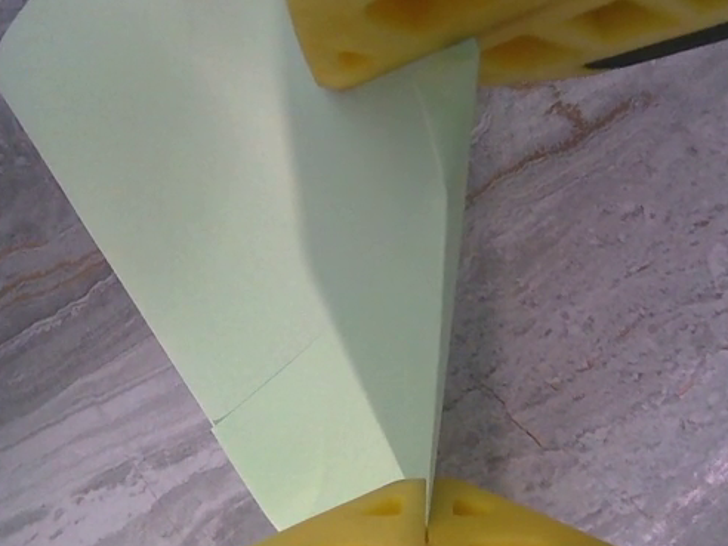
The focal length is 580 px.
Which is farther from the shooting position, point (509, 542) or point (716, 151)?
point (716, 151)

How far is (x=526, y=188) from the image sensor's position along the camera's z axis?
0.12 metres

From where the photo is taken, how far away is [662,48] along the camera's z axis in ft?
0.21

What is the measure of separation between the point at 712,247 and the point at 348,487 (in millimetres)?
91

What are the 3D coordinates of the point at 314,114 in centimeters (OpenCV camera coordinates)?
(-1.0, -3.3, 12.2)

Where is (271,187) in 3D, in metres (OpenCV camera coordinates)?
(-0.019, -0.018, 0.124)

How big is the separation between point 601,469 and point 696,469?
1.9 cm

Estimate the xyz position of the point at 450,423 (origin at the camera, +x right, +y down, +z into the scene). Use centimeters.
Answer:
(1.8, 3.2, 12.0)

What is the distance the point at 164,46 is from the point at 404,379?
0.09m

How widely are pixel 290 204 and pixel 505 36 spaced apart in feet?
0.23

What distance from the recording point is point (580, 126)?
0.12 meters

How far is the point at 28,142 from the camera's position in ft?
0.46

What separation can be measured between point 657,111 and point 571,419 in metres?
0.07

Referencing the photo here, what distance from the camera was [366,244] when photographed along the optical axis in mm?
117

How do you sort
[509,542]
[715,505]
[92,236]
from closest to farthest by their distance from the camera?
[509,542] → [715,505] → [92,236]

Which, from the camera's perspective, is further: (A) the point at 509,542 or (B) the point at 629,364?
(B) the point at 629,364

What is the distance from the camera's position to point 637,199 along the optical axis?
12.1 cm

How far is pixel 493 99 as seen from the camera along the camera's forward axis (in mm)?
128

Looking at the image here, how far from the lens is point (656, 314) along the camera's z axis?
0.12 meters

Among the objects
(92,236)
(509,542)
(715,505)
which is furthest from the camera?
(92,236)

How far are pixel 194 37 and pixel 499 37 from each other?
9.1cm

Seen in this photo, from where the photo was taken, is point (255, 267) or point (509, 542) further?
point (255, 267)

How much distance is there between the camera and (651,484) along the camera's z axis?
4.43 inches
